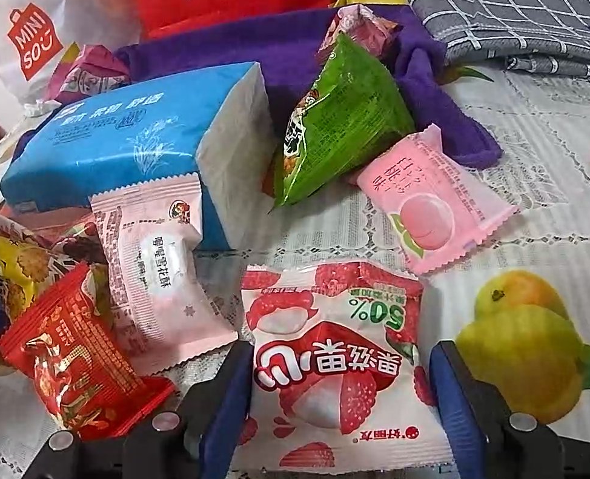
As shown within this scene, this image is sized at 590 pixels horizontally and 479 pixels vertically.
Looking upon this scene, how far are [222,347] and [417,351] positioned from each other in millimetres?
72

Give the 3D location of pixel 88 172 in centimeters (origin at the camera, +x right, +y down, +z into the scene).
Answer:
(-9.6, -3.1, 15.2)

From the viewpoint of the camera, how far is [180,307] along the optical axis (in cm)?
13.2

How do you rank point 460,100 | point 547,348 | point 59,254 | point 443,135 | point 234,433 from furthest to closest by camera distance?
point 460,100
point 443,135
point 59,254
point 547,348
point 234,433

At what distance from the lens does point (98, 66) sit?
0.927 feet

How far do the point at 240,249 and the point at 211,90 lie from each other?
76 millimetres

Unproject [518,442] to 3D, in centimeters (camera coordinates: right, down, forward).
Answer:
(4.5, 4.2, 5.8)

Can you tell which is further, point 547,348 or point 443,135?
point 443,135

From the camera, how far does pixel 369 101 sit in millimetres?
162

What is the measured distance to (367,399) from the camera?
9.6 centimetres

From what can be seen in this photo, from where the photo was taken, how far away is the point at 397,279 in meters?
0.128

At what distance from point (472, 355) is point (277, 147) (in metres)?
0.157

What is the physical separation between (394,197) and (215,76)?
106 mm

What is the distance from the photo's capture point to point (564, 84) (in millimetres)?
238

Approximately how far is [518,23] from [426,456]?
0.350 metres

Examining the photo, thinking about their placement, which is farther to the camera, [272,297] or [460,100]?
[460,100]

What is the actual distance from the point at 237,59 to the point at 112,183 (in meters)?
0.251

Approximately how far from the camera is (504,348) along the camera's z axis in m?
0.112

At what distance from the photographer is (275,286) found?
127mm

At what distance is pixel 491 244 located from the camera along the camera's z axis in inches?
5.66

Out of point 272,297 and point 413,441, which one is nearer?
point 413,441

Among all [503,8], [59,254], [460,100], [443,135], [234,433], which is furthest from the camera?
[503,8]

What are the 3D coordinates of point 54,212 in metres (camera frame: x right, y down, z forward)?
(-0.130, -0.016, 0.170)
